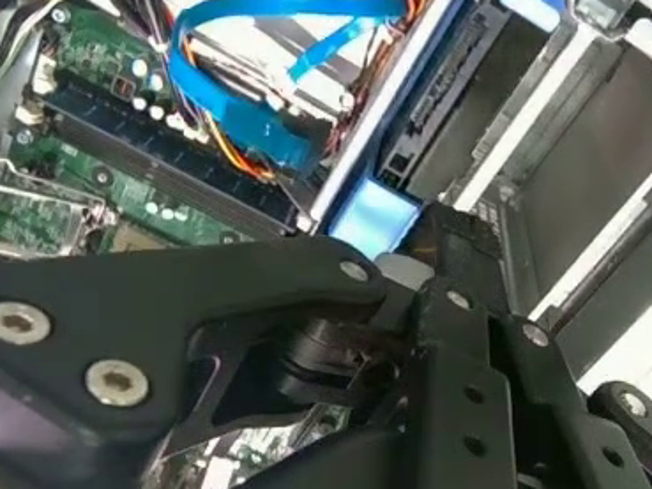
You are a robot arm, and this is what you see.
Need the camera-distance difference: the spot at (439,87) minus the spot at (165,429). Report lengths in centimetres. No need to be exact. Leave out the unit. 14
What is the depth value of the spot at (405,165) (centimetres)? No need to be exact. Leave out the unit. 22
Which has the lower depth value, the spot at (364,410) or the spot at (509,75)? spot at (364,410)
